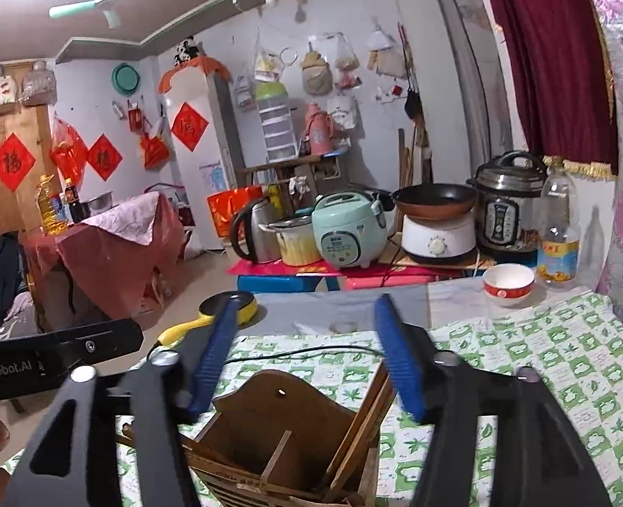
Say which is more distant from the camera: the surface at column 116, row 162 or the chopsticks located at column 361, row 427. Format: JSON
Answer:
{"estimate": "surface at column 116, row 162"}
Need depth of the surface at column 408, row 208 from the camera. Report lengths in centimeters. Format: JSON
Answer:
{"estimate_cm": 73.7}
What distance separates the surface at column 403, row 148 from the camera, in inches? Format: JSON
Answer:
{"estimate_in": 83.5}
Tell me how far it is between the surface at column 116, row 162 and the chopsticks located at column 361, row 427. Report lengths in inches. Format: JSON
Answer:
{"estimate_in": 115.4}
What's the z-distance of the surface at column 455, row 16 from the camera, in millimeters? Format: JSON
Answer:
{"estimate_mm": 1399}
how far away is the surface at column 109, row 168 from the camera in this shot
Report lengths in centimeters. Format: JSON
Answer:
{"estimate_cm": 215.1}
